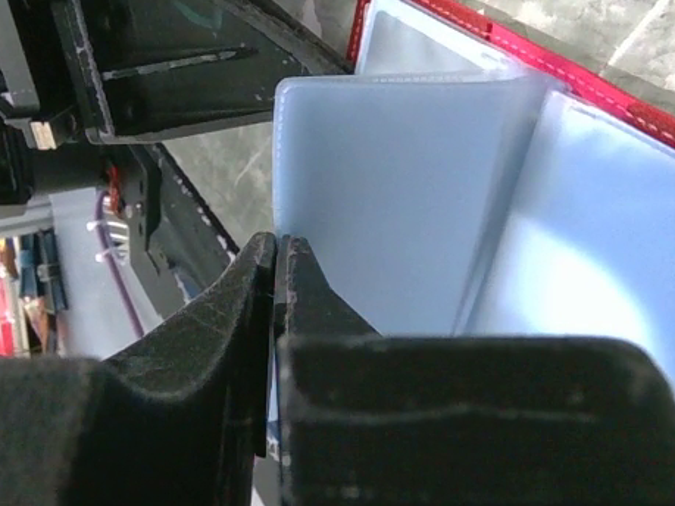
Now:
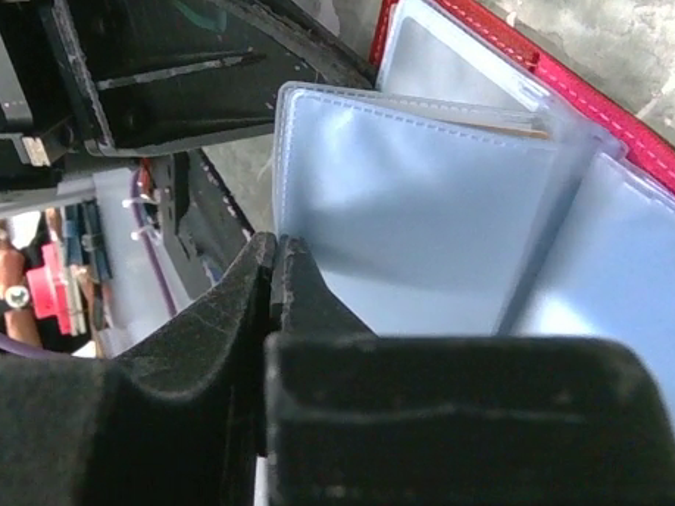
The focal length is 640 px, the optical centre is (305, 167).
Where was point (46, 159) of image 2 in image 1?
[52, 143]
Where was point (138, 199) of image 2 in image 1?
[103, 221]
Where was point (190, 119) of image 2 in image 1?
[183, 111]
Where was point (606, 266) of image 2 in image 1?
[568, 213]
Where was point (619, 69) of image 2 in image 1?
[574, 48]
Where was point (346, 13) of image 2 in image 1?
[328, 20]
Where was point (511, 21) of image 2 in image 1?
[481, 14]
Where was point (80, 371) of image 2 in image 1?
on the gripper
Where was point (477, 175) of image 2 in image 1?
[458, 137]
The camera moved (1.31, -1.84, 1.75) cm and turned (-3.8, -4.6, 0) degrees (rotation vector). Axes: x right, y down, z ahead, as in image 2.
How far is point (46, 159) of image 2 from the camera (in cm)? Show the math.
Same point in image 1: (52, 143)
Lens distortion: small
Corrected for the turn = (52, 143) rotated by (3.8, 4.6, 0) degrees = (109, 102)
Shift in x = 109 - 46 = 63 px
Pixels from centre = 109 - 305 = -196 px
Depth = (focal length * move right - pixels from centre * move ahead) / shift = (640 * 1.31 - (-196) * 1.75) / 63 = (838.4 - (-343)) / 63 = 1181.4 / 63 = 18.8 cm
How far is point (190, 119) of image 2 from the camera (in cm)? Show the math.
Same point in image 1: (183, 111)
Lens distortion: small
Corrected for the turn = (183, 111) rotated by (3.8, 4.6, 0) degrees = (235, 69)
Shift in y = 69 - 119 = -50 px
Pixels from centre = 69 - 167 = -98 px
Depth = (focal length * move down - pixels from centre * move ahead) / shift = (640 * (-1.84) - (-98) * 1.75) / (-50) = (-1177.6 - (-171.5)) / (-50) = -1006.1 / (-50) = 20.1 cm
